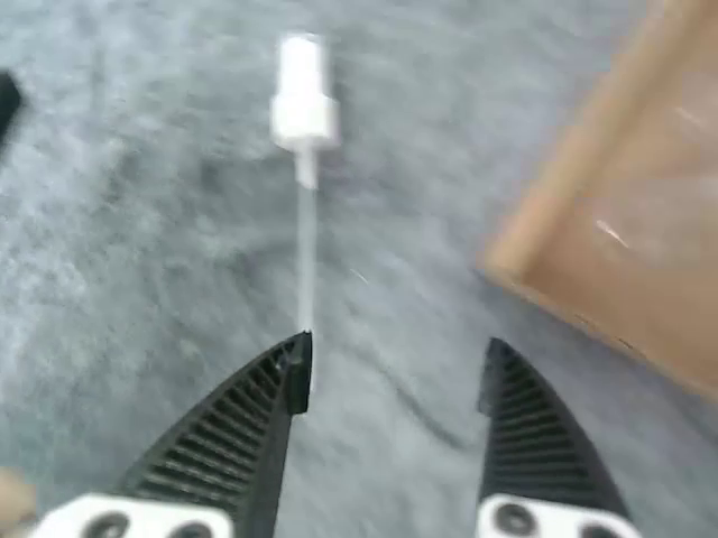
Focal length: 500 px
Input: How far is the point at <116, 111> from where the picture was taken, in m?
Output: 0.213
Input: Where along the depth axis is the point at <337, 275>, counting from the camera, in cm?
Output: 20.8
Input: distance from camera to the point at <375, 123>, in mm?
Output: 207
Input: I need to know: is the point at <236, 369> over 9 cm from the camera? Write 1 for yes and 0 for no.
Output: 1
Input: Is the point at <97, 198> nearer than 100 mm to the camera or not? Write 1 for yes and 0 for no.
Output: 0
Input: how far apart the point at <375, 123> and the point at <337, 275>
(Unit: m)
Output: 0.064
